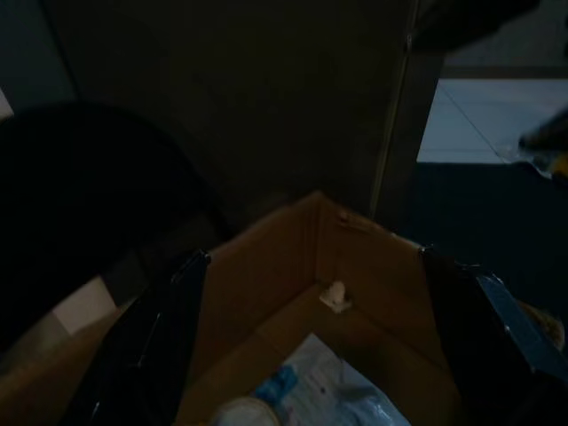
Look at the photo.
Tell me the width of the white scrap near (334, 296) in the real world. 39 millimetres.
